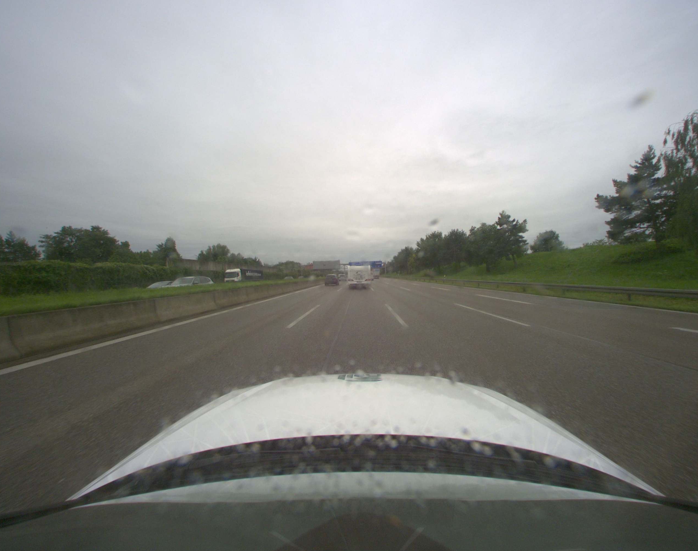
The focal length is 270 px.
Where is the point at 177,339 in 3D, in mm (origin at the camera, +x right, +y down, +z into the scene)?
(-4162, 1546, 6596)

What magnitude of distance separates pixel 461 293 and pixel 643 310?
10852mm

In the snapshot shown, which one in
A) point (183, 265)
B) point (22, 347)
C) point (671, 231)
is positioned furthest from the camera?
point (183, 265)

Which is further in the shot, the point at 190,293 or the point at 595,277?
the point at 595,277

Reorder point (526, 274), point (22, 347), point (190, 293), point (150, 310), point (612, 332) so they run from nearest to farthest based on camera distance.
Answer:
point (22, 347) < point (612, 332) < point (150, 310) < point (190, 293) < point (526, 274)

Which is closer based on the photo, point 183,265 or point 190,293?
point 190,293

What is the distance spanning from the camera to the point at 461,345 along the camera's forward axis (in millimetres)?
5519

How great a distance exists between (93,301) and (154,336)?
189cm

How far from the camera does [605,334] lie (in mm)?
6350

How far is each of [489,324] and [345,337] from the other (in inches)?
180

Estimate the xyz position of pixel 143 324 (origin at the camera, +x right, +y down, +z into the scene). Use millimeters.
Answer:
(-6151, 1444, 8152)

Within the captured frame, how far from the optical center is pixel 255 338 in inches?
258

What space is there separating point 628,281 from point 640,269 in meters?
5.95

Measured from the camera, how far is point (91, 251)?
2017 inches

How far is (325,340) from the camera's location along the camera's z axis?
6291 millimetres

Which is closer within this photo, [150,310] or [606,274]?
[150,310]

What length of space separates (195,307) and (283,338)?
242 inches

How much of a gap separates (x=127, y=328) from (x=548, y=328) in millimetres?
11675

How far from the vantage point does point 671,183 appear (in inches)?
764

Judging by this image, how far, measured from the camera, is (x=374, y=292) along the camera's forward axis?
74.1 feet

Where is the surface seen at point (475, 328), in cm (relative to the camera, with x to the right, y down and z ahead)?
(348, 145, 722)

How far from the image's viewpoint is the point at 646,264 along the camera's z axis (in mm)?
23232

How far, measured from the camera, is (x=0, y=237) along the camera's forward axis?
4144 cm
